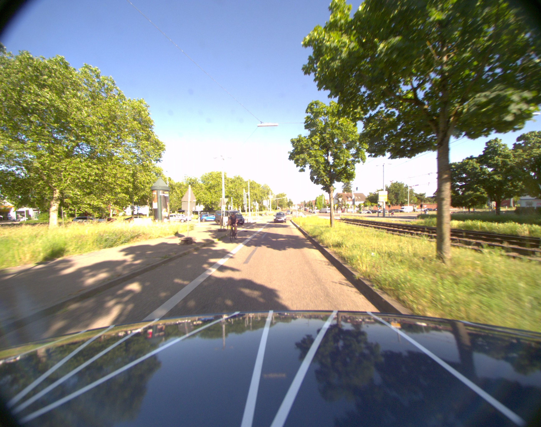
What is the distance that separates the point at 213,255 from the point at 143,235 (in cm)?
525

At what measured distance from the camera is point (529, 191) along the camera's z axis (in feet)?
86.9

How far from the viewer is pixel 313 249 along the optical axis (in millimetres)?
8347

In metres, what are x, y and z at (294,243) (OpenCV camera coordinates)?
(1.24, 1.46, 10.13)

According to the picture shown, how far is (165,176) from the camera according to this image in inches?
2063

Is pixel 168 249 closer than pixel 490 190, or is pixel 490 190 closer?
pixel 168 249

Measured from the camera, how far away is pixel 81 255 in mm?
7353

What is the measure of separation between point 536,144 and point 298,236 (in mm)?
42369

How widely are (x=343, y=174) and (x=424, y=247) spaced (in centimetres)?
801

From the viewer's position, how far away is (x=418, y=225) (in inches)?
669

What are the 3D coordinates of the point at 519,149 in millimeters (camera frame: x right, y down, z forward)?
(38834, -10392, 29762)

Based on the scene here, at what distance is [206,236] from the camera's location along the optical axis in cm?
1357

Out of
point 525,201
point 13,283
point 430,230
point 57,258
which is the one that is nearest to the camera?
point 13,283

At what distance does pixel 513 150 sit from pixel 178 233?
5093 cm

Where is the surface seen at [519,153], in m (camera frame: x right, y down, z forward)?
(34.50, -8.55, 26.40)

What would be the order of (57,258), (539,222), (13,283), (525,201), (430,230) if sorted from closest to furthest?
(13,283)
(57,258)
(430,230)
(539,222)
(525,201)

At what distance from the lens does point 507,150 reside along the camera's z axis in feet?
90.5

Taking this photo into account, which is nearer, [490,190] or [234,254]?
[234,254]

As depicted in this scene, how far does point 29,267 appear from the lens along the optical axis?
19.1 feet

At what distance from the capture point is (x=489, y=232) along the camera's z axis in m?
11.2

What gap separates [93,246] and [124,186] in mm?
16301

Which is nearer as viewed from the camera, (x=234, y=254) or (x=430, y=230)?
(x=234, y=254)

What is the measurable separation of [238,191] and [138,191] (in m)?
52.3
